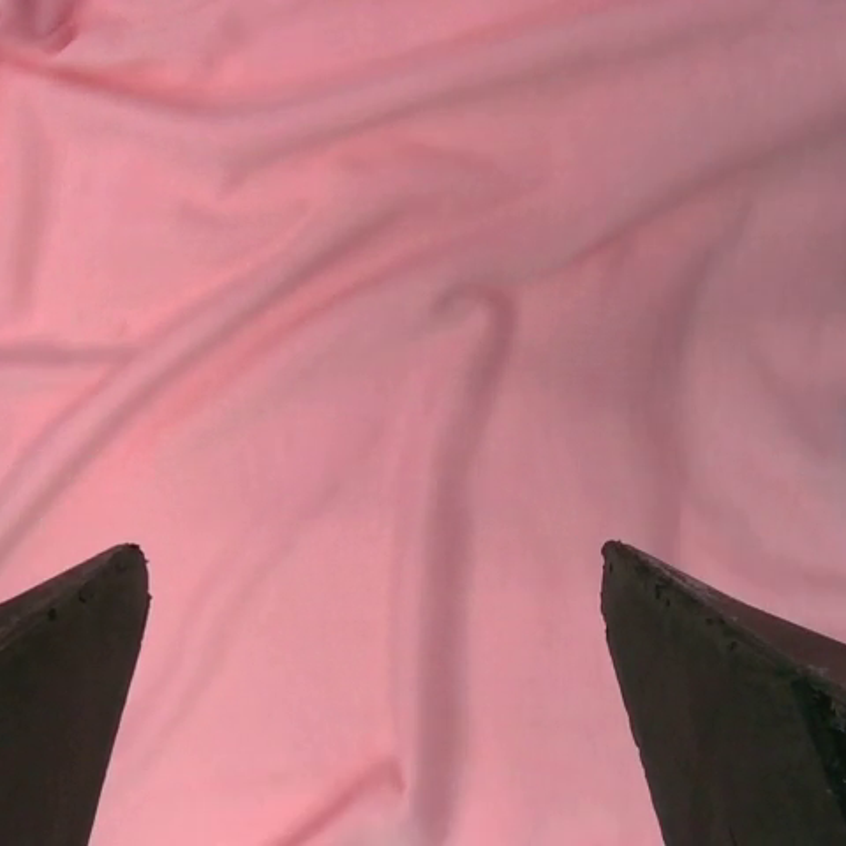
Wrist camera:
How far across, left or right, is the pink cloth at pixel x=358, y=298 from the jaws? For the pink cloth at pixel x=358, y=298: 0.4 cm to the left.
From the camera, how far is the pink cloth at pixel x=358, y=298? 22.2 cm, roughly.
